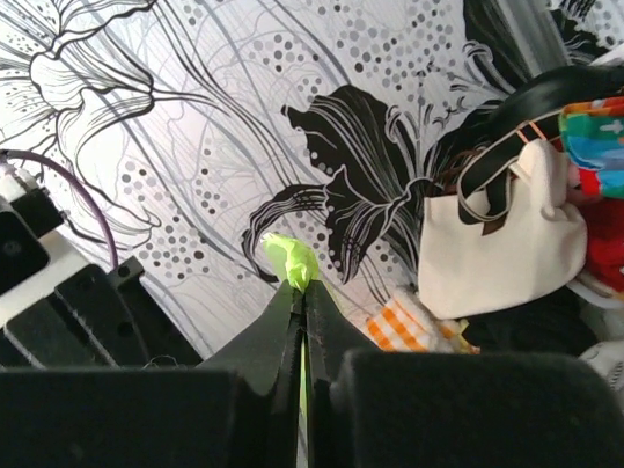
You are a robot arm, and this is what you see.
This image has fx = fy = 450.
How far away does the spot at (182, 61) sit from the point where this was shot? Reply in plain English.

0.633 m.

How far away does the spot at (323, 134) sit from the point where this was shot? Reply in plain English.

0.728 m.

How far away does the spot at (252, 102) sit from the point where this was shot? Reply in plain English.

0.679 m.

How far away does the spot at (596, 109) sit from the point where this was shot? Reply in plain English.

0.601 m.

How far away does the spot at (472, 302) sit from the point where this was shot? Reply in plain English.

0.690 m.

